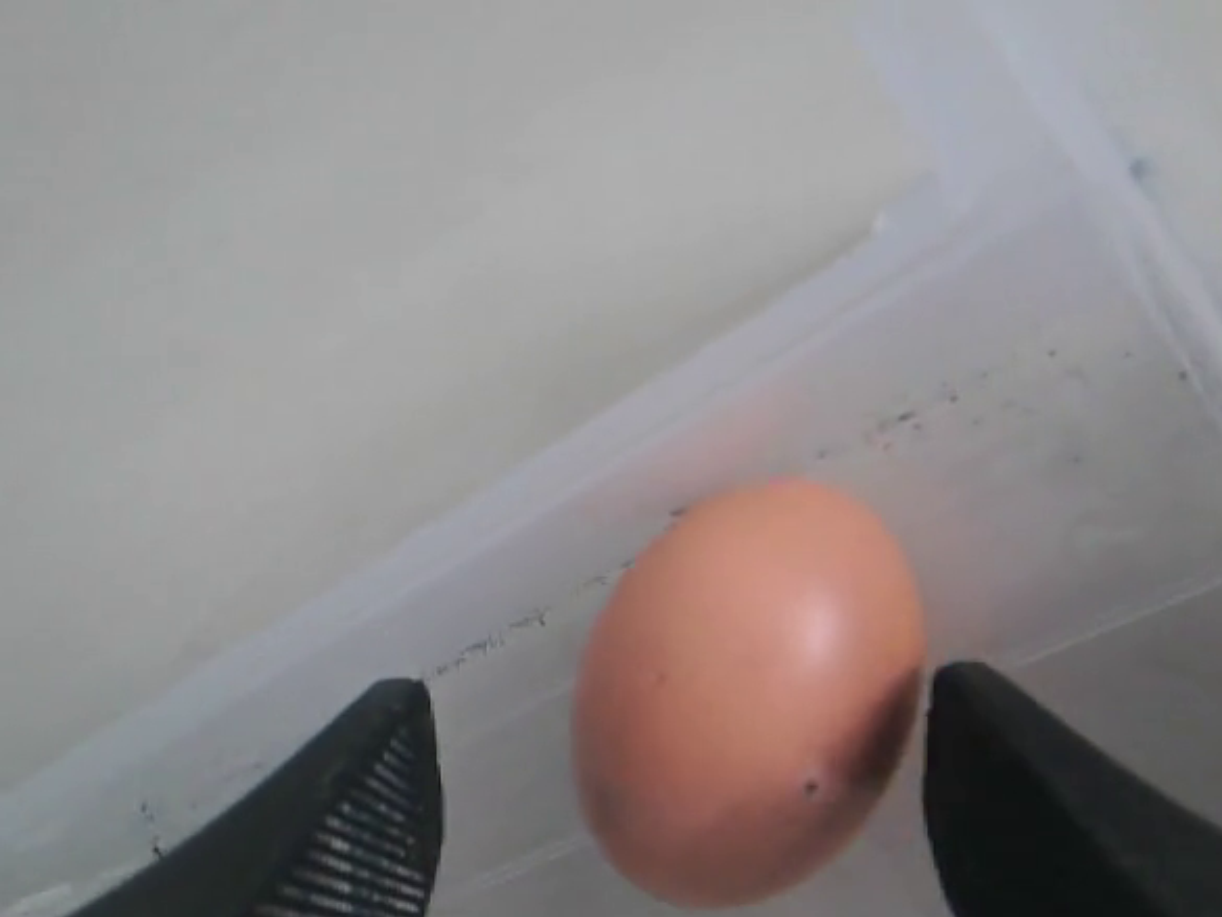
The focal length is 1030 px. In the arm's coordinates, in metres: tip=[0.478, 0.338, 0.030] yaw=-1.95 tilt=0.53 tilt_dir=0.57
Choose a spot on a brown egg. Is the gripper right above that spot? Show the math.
Brown egg: at (748, 684)
Going straight down, the gripper lands at: (679, 751)
Error right in the image: about 0.011 m
Error up in the image: about 0.011 m
Image right, in the arm's axes = (cos(yaw), sin(yaw)) = (cos(-1.95), sin(-1.95)) = (-0.370, -0.929)
Image up, in the arm's axes = (-sin(yaw), cos(yaw)) = (0.929, -0.370)
Move = error right * image right + error up * image up = 0.011 * (-0.370, -0.929) + 0.011 * (0.929, -0.370) = (0.006, -0.014) m
Target = tip + move = (0.478, 0.338) + (0.006, -0.014) = (0.484, 0.324) m
Distance to move = sqrt(0.006^2 + (-0.014)^2) = 0.015 m
Lined up (within 0.02 m)? 0.015 < 0.02, so yes
